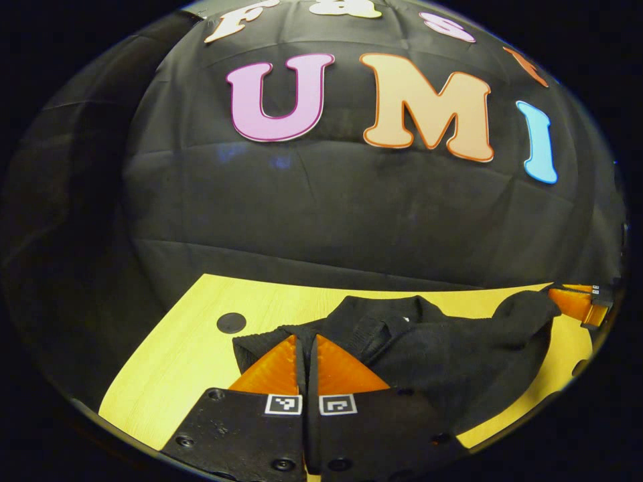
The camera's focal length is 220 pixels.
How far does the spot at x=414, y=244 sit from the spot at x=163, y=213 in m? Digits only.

0.755

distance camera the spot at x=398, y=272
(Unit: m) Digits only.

0.550

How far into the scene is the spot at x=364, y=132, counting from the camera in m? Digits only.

0.425

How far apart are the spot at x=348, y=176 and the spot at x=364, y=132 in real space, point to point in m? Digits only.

0.127

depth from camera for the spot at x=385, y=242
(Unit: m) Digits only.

0.520

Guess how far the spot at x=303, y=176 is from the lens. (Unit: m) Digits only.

0.490

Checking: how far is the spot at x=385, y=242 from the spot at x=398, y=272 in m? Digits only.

0.111

